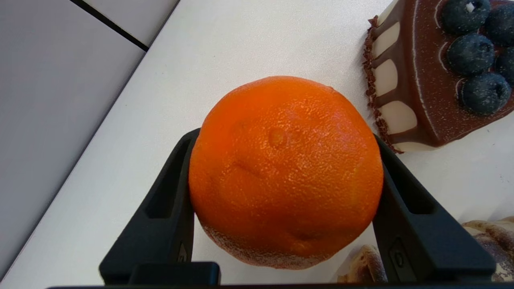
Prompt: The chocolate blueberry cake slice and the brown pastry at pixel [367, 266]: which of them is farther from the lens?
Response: The brown pastry

